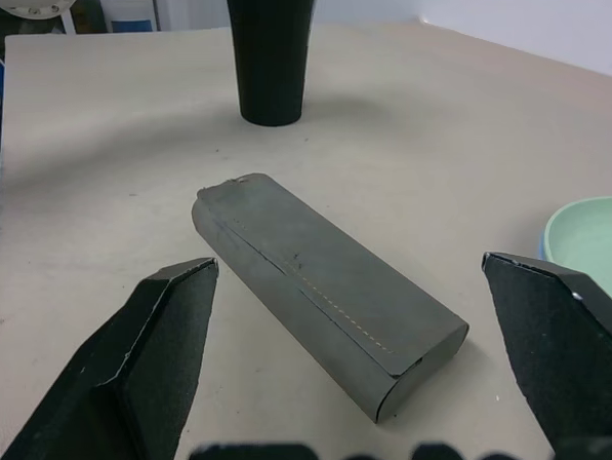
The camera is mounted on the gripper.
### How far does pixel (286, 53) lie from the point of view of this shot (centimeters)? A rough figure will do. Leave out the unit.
32

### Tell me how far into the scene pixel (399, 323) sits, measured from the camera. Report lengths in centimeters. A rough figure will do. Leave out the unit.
16

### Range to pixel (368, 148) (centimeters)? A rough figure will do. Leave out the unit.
34

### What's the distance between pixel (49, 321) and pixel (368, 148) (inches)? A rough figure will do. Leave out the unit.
10

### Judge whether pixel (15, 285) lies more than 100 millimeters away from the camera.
yes

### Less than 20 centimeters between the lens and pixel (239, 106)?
no

